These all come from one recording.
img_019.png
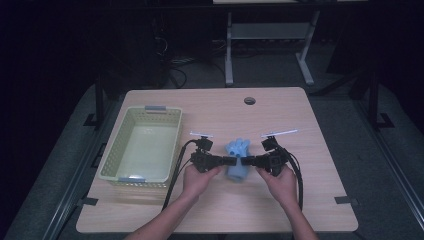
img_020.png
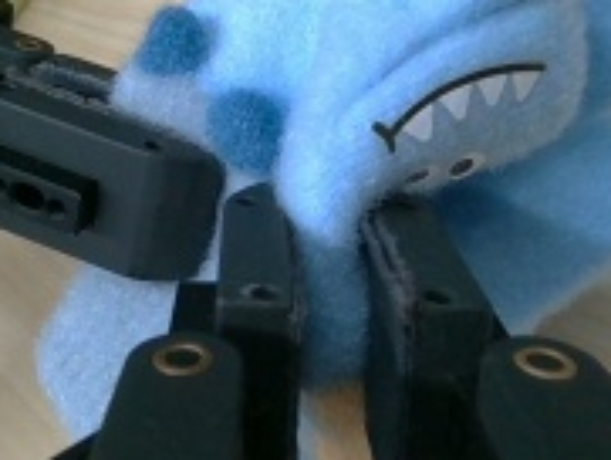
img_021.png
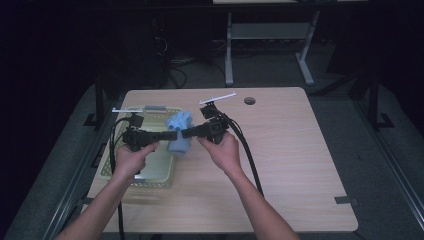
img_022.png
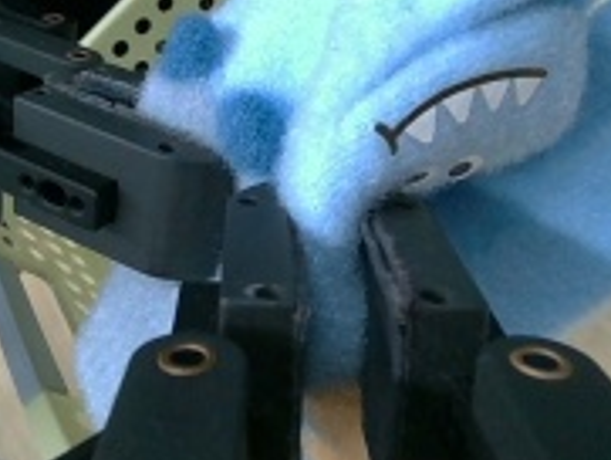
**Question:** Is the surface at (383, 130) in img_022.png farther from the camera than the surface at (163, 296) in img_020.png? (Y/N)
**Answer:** N

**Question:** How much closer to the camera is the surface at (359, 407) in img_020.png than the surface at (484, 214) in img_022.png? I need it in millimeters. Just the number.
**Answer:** 29

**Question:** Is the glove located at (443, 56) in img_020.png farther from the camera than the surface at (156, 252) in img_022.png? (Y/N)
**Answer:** N

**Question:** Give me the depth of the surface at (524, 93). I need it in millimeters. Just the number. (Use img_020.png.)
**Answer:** 91

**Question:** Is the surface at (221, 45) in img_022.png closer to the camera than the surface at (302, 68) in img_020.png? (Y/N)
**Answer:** N

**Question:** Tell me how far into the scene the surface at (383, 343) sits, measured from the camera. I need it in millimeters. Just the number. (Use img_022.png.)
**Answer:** 82

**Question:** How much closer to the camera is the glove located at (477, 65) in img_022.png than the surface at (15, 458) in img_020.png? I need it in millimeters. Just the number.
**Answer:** 124

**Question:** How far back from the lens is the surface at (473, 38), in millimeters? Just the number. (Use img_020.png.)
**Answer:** 88

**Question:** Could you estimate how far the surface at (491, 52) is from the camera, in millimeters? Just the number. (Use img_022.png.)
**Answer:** 90

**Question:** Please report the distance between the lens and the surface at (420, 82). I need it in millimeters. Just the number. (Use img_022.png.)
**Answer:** 89

